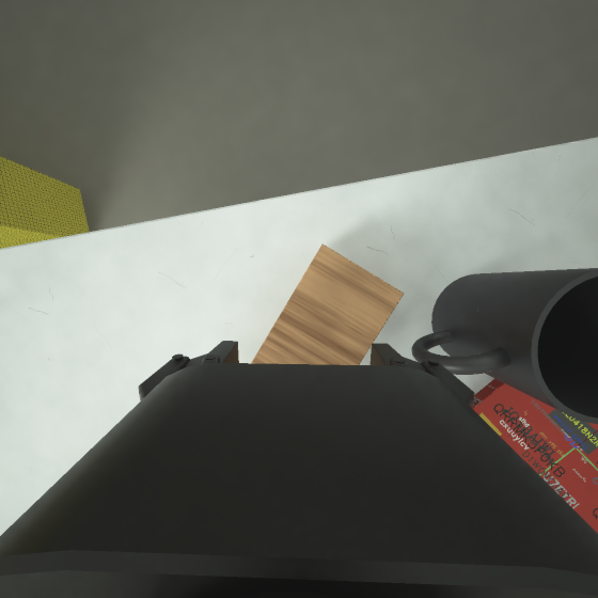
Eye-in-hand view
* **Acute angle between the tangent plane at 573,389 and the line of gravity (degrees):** 0°
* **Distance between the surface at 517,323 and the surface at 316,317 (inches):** 4 in
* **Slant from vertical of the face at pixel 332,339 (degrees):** 90°
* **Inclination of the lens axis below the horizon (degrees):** 86°
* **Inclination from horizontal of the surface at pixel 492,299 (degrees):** 90°
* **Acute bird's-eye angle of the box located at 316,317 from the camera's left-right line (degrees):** 59°
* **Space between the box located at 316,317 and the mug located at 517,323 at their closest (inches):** 1 in
